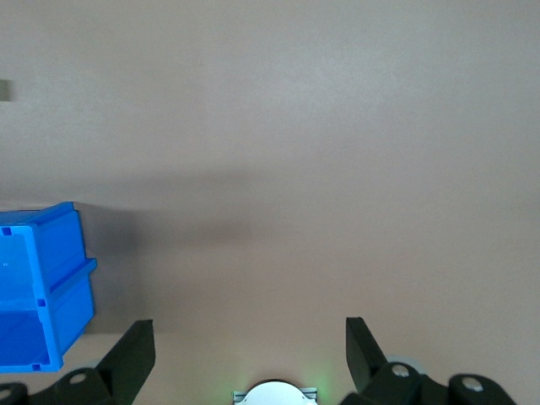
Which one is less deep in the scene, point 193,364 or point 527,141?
point 527,141
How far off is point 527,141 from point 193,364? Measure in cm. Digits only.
79.3
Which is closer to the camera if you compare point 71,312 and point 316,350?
point 71,312
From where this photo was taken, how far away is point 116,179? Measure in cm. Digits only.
60.4
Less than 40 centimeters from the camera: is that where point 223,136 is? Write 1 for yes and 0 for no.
0
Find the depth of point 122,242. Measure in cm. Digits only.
63.6
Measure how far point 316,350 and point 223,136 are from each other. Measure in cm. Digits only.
48.6
